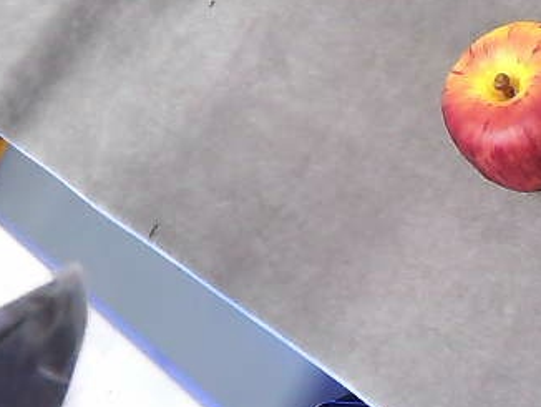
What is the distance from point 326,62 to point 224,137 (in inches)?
3.06

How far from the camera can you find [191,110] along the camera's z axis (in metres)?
0.483

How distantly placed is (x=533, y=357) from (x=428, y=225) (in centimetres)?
8.2

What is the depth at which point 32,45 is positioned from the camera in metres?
0.591

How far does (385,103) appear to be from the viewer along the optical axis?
40.9 centimetres

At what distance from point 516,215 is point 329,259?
0.101m

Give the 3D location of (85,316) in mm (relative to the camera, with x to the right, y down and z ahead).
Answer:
(-32, 20, 139)

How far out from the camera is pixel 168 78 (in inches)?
19.81

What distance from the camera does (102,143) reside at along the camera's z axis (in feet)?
1.689

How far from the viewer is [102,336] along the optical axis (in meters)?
0.457

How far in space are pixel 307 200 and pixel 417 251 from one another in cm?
7.3

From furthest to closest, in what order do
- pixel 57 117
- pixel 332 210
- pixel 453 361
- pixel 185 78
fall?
1. pixel 57 117
2. pixel 185 78
3. pixel 332 210
4. pixel 453 361

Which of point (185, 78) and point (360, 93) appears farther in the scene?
point (185, 78)

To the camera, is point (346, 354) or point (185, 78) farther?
point (185, 78)

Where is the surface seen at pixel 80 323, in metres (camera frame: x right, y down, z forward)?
(-0.032, 0.020, 0.134)

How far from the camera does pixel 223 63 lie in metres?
0.482

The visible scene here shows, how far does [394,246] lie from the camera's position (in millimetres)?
381

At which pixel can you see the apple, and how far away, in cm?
(526, 107), 29.8 cm
